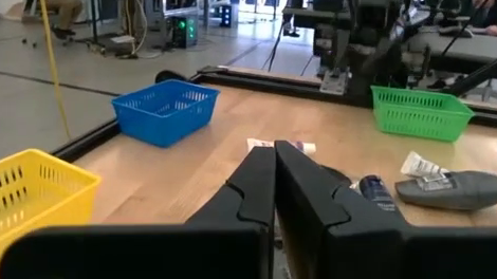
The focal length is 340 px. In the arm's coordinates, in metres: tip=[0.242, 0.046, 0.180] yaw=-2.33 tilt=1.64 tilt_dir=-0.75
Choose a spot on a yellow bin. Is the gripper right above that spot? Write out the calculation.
Yellow bin: pixel (25, 193)
Where the gripper would land: below the image
Gap right in the image ~ -0.232 m
Gap up in the image ~ 0.223 m
Image right, in the arm's axes = (cos(yaw), sin(yaw)) = (cos(-2.33), sin(-2.33)) = (-0.688, -0.725)
Image up, in the arm's axes = (-sin(yaw), cos(yaw)) = (0.725, -0.688)
Move = gap right * image right + gap up * image up = -0.232 * (-0.688, -0.725) + 0.223 * (0.725, -0.688) = (0.321, 0.015) m
Target = tip + move = (0.242, 0.046) + (0.321, 0.015) = (0.563, 0.061) m
Length of the move = sqrt(0.321**2 + 0.015**2) = 0.321 m
Lined up (within 0.02 m)? 0.321 >= 0.02, so no
